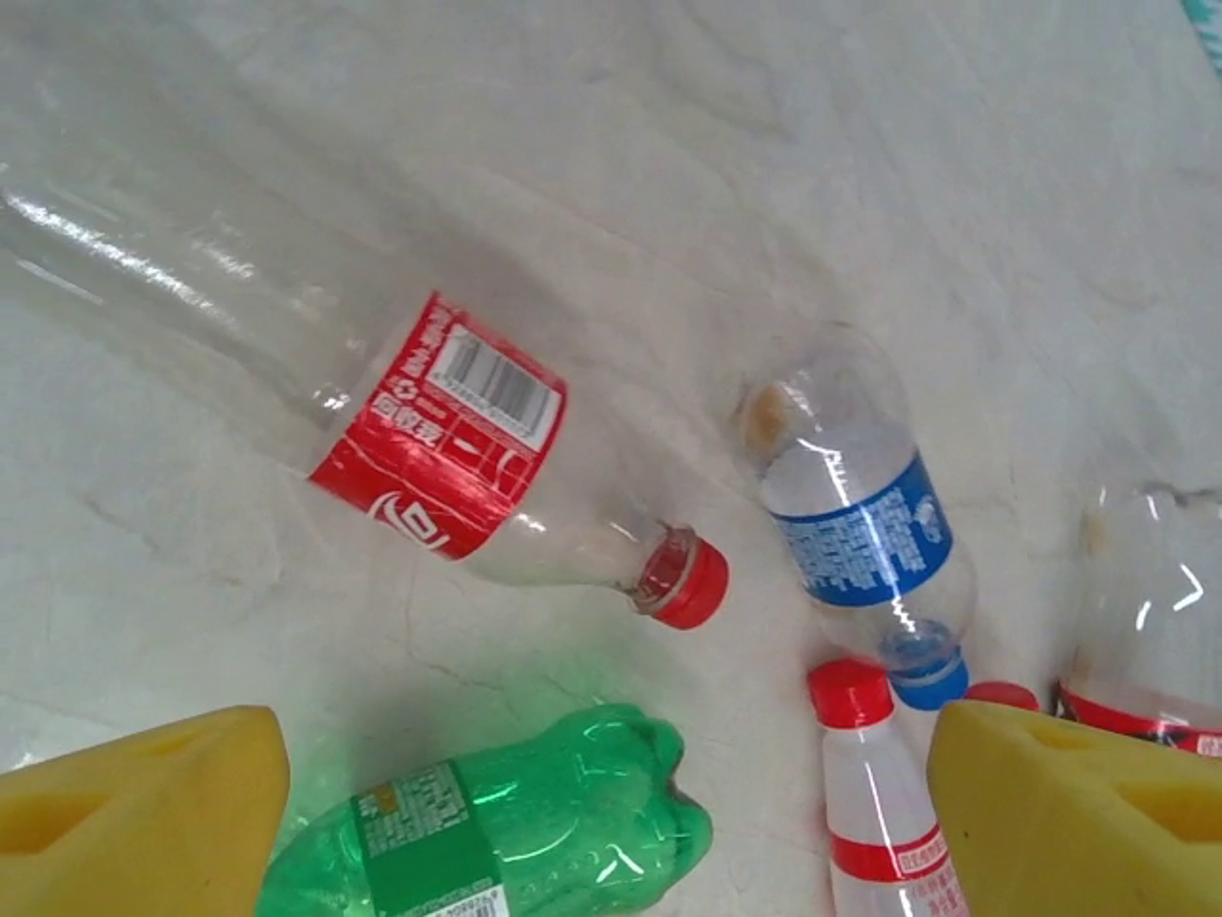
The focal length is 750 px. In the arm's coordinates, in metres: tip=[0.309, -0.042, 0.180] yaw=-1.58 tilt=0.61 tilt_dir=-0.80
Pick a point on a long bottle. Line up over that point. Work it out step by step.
Long bottle: pixel (146, 214)
Where the gripper would land: (377, 558)
Gap right in the image: about -0.061 m
Gap up in the image: about 0.100 m
Image right, in the arm's axes = (cos(yaw), sin(yaw)) = (cos(-1.58), sin(-1.58)) = (-0.009, -1.000)
Image up, in the arm's axes = (-sin(yaw), cos(yaw)) = (1.000, -0.009)
Move = gap right * image right + gap up * image up = -0.061 * (-0.009, -1.000) + 0.100 * (1.000, -0.009) = (0.101, 0.060) m
Goal = tip + move = (0.309, -0.042) + (0.101, 0.060) = (0.410, 0.018) m
Length of the move = sqrt(0.101^2 + 0.060^2) = 0.117 m
Lined up already (within 0.02 m)? 0.117 >= 0.02, so no
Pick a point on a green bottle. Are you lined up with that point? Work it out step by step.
Green bottle: pixel (566, 822)
Where the gripper would land: (377, 558)
Gap right in the image: about 0.041 m
Gap up in the image: about -0.071 m
Image right, in the arm's axes = (cos(yaw), sin(yaw)) = (cos(-1.58), sin(-1.58)) = (-0.009, -1.000)
Image up, in the arm's axes = (-sin(yaw), cos(yaw)) = (1.000, -0.009)
Move = gap right * image right + gap up * image up = 0.041 * (-0.009, -1.000) + (-0.071) * (1.000, -0.009) = (-0.071, -0.040) m
Goal = tip + move = (0.309, -0.042) + (-0.071, -0.040) = (0.238, -0.082) m
Length of the move = sqrt((-0.071)^2 + (-0.040)^2) = 0.081 m
Lined up (within 0.02 m)? 0.081 >= 0.02, so no
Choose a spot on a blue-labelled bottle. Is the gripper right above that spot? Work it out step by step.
Blue-labelled bottle: pixel (829, 447)
Where the gripper would land: (377, 558)
Gap right in the image: about 0.142 m
Gap up in the image: about 0.033 m
Image right, in the arm's axes = (cos(yaw), sin(yaw)) = (cos(-1.58), sin(-1.58)) = (-0.009, -1.000)
Image up, in the arm's axes = (-sin(yaw), cos(yaw)) = (1.000, -0.009)
Move = gap right * image right + gap up * image up = 0.142 * (-0.009, -1.000) + 0.033 * (1.000, -0.009) = (0.032, -0.142) m
Goal = tip + move = (0.309, -0.042) + (0.032, -0.142) = (0.341, -0.184) m
Length of the move = sqrt(0.032^2 + (-0.142)^2) = 0.146 m
Lined up (within 0.02 m)? 0.146 >= 0.02, so no
